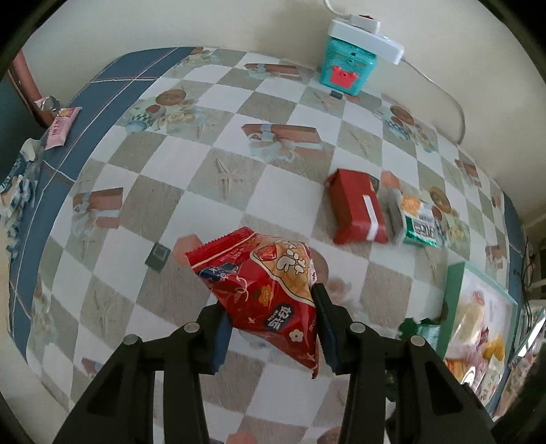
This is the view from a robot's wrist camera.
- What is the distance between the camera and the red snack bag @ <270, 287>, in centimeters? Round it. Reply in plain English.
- The estimated depth of the red snack bag @ <270, 287> from the camera is 9 cm.
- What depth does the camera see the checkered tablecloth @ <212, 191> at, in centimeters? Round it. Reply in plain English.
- Looking through the camera, the checkered tablecloth @ <212, 191> is about 20 cm away.
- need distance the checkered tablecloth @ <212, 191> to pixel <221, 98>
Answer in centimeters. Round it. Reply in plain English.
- In the real scene, the checkered tablecloth @ <212, 191> and pixel <221, 98> are separated by 16 cm, point to point.
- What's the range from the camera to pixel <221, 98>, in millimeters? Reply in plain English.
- From where the picture was taken, pixel <221, 98> is about 246 mm away.
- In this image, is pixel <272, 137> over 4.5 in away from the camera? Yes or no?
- Yes.
